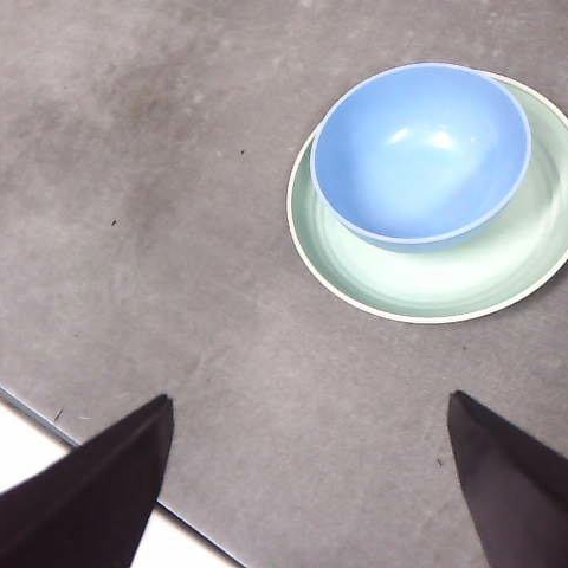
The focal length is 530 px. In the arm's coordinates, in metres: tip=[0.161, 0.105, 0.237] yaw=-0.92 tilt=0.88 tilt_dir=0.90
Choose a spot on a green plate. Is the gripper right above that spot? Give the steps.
Green plate: pixel (468, 278)
Spot straight below the gripper: (413, 500)
Gap right in the image ≈ 0.047 m
Gap up in the image ≈ 0.136 m
Image right, in the arm's axes = (cos(yaw), sin(yaw)) = (cos(-0.92), sin(-0.92)) = (0.606, -0.796)
Image up, in the arm's axes = (-sin(yaw), cos(yaw)) = (0.796, 0.606)
Move = gap right × image right + gap up × image up = 0.047 × (0.606, -0.796) + 0.136 × (0.796, 0.606) = (0.137, 0.045) m
Goal = tip + move = (0.161, 0.105) + (0.137, 0.045) = (0.298, 0.150) m
Length of the move = √(0.137² + 0.045²) = 0.144 m
Lined up (within 0.02 m)? 0.144 ≥ 0.02, so no
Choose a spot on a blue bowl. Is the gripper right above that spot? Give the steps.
Blue bowl: pixel (423, 150)
Spot straight below the gripper: (413, 500)
Gap right in the image ≈ 0.027 m
Gap up in the image ≈ 0.246 m
Image right, in the arm's axes = (cos(yaw), sin(yaw)) = (cos(-0.92), sin(-0.92)) = (0.606, -0.796)
Image up, in the arm's axes = (-sin(yaw), cos(yaw)) = (0.796, 0.606)
Move = gap right × image right + gap up × image up = 0.027 × (0.606, -0.796) + 0.246 × (0.796, 0.606) = (0.212, 0.128) m
Goal = tip + move = (0.161, 0.105) + (0.212, 0.128) = (0.373, 0.233) m
Length of the move = √(0.212² + 0.128²) = 0.248 m
Lined up (within 0.02 m)? 0.248 ≥ 0.02, so no
